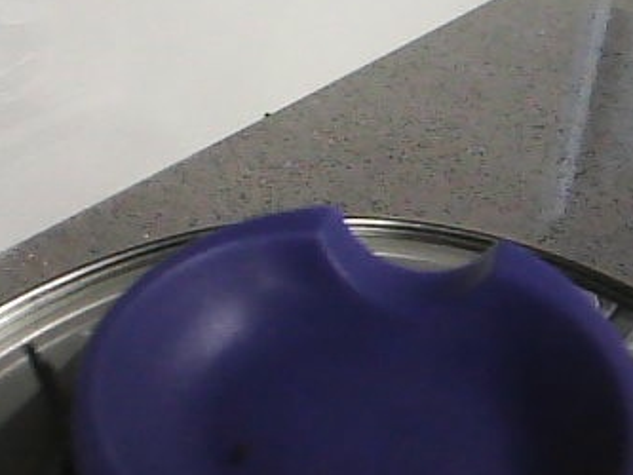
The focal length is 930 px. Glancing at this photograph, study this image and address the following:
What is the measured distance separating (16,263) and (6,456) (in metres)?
0.330

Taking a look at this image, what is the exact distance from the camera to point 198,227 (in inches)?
16.60

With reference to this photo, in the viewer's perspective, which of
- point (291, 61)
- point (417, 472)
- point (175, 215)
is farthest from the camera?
point (291, 61)

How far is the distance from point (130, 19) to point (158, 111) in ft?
0.171

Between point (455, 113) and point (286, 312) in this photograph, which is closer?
point (286, 312)

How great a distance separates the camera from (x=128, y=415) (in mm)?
88

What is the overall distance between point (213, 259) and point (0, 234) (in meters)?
0.317

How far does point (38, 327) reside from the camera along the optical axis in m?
0.179

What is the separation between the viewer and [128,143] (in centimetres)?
42.4

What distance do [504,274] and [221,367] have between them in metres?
0.031

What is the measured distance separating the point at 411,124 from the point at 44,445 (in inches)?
16.82

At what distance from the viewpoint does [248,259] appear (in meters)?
0.101

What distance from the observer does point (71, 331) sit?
0.181m

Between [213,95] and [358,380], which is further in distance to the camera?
[213,95]

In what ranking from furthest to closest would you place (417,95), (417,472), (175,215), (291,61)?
(417,95) → (291,61) → (175,215) → (417,472)

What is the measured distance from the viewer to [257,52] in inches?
18.19

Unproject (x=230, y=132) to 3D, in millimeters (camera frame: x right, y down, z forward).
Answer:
(-44, -54, 476)

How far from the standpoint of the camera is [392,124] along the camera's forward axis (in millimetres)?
496

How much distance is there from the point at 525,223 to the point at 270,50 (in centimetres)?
15.3

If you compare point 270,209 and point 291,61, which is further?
point 291,61

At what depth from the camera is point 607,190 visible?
0.462 m

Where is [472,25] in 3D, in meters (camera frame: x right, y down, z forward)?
(0.100, -0.136, 0.588)

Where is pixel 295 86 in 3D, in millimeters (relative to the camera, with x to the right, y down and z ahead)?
(-11, -81, 499)
